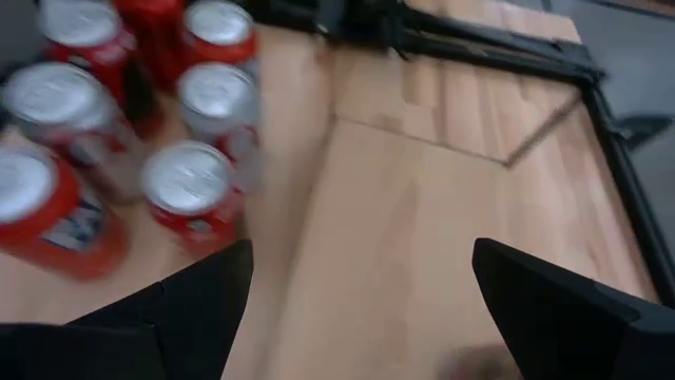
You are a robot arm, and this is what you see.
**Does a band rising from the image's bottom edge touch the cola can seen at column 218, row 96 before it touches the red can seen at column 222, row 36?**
yes

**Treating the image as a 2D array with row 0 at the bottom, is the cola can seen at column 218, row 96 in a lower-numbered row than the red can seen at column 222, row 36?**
yes

